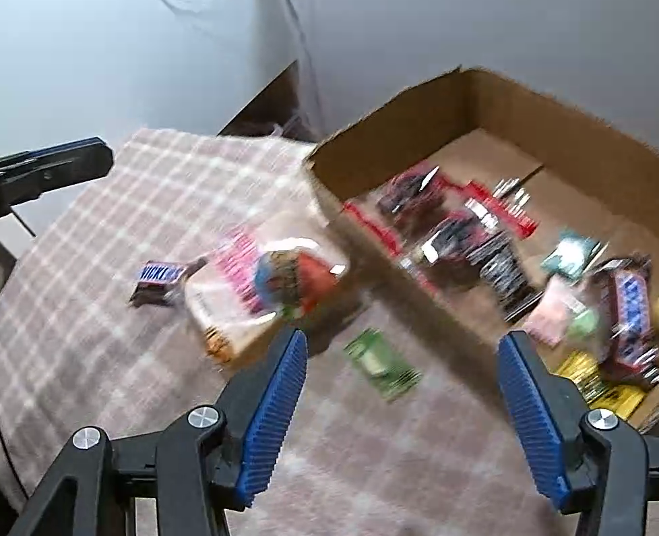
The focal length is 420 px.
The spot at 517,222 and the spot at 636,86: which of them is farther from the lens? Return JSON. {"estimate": "spot at 636,86"}
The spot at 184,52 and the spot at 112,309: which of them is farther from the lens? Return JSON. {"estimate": "spot at 184,52"}
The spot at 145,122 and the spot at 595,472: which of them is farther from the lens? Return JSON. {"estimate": "spot at 145,122"}
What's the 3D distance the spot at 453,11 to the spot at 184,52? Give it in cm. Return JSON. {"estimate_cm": 44.6}
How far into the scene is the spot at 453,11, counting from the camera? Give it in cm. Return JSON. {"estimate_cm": 55.9}
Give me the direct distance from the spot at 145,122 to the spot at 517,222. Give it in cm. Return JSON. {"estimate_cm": 56.1}
